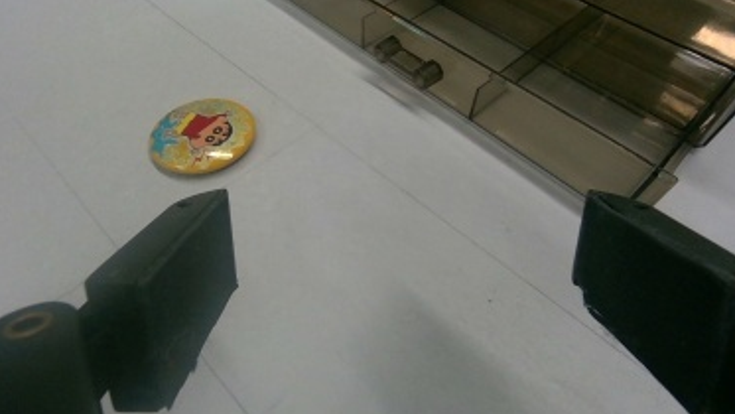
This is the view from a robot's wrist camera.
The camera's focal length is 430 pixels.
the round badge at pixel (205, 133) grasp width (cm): 4.1
